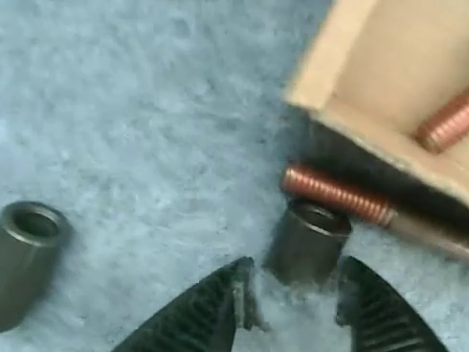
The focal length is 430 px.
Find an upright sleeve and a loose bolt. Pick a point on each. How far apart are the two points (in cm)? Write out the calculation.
Upright sleeve: at (309, 239), depth ≈ 10.8 cm
Loose bolt: at (429, 234), depth ≈ 11.0 cm
Offset in the image plane ≈ 3.1 cm
Depth offset = 11.0 - 10.8 = 0.2 cm
Straight-line distance = √(offset in the image plane² + depth offset²) = √(3.1² + 0.2²) = 3.1 cm
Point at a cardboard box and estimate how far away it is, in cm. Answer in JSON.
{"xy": [390, 28], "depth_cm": 10.1}
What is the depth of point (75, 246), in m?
0.125
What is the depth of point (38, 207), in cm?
12.0
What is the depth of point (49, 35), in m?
0.106
